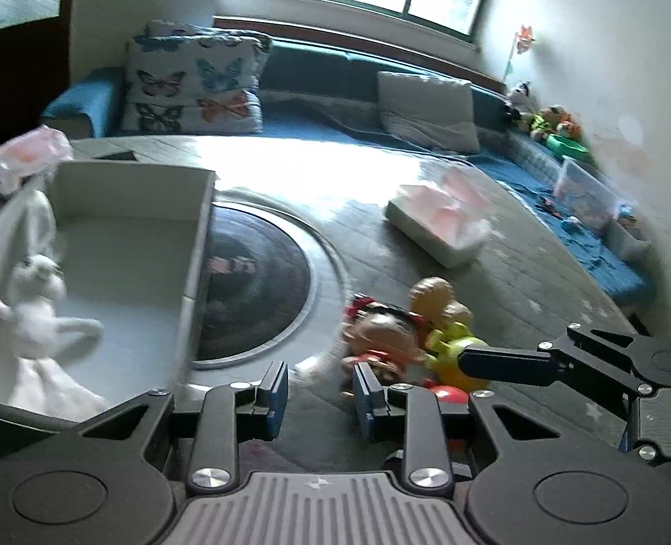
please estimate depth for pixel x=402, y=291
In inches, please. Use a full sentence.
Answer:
The distance from the camera to pixel x=402, y=291 is 15.4 in.
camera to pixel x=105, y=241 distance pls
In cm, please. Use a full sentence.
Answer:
The z-distance from the camera to pixel x=105, y=241 is 33.3 cm.
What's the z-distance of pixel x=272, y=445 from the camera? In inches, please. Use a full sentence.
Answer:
The camera sees pixel x=272, y=445 at a depth of 9.2 in.
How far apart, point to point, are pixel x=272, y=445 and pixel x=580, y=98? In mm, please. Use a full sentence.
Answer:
The 3D distance between pixel x=272, y=445 and pixel x=580, y=98 comes to 2466 mm.
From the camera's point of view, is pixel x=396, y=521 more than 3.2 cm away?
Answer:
yes
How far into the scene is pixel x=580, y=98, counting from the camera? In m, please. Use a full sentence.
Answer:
The depth of pixel x=580, y=98 is 1.753 m.
